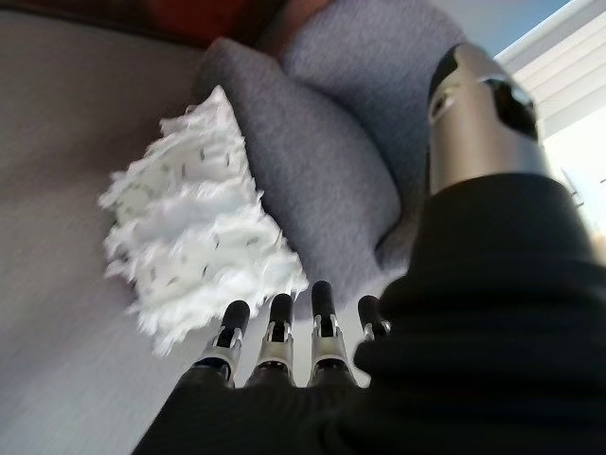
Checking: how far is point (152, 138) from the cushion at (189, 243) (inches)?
Estimated: 20.2 in.
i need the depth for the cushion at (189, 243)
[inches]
It's 19.4 in away.
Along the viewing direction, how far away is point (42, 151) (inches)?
It's about 25.3 in away.
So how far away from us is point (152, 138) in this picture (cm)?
Depth: 84.3 cm.
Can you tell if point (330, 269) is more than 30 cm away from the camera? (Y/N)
Y
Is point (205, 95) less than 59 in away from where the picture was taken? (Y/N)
Y
